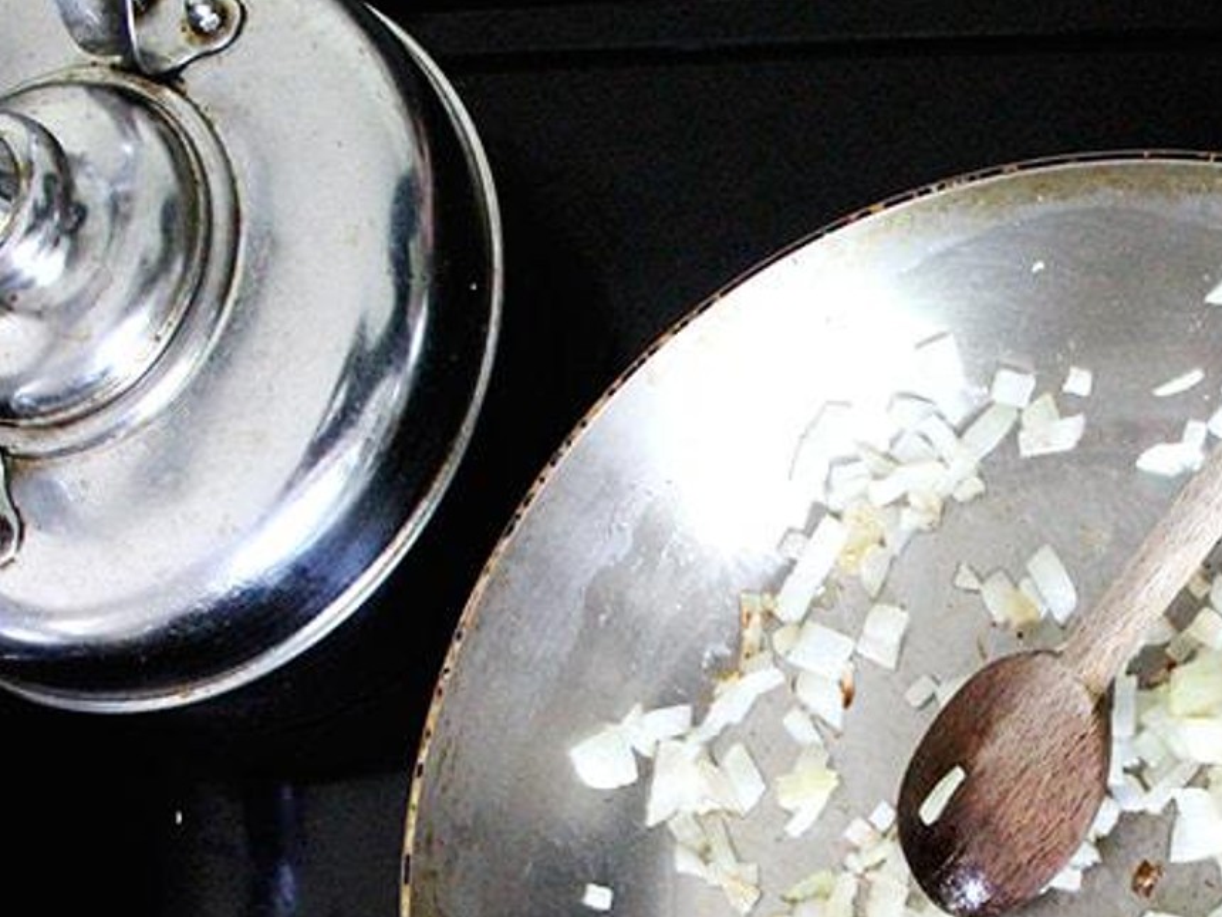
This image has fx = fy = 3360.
- What width must the gripper clear to close on the spoon bowl? (Unit: m) Number only.
= 0.044
- What distance separates the spoon bowl from the camera? (Unit: m) Number only.
= 0.789
- Length of the spoon bowl? (Unit: m) Number only.
= 0.065
